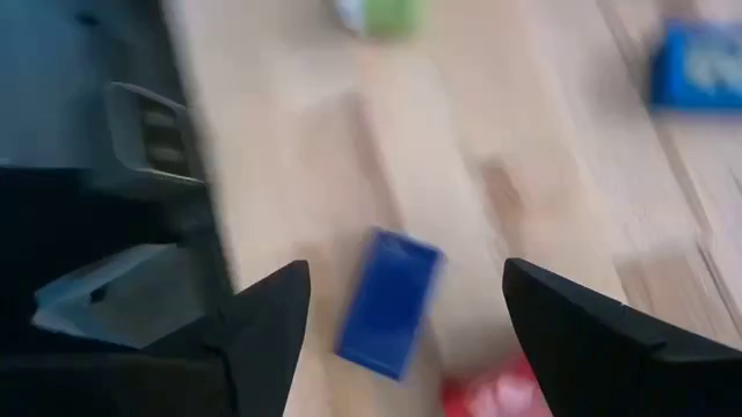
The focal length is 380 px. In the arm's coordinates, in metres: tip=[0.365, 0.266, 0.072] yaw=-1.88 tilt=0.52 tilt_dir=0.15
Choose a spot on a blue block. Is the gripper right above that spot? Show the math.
Blue block: at (390, 302)
Where the gripper would land: (437, 263)
Error right in the picture: about -0.021 m
Error up in the picture: about -0.018 m
Picture right, in the arm's axes = (cos(yaw), sin(yaw)) = (cos(-1.88), sin(-1.88)) = (-0.304, -0.953)
Picture up, in the arm's axes = (-sin(yaw), cos(yaw)) = (0.953, -0.304)
Move = error right * picture right + error up * picture up = -0.021 * (-0.304, -0.953) + (-0.018) * (0.953, -0.304) = (-0.011, 0.025) m
New position = tip + move = (0.365, 0.266) + (-0.011, 0.025) = (0.354, 0.291) m
Length of the move = sqrt((-0.011)^2 + 0.025^2) = 0.027 m
Lined up (within 0.02 m)? 0.027 >= 0.02, so no
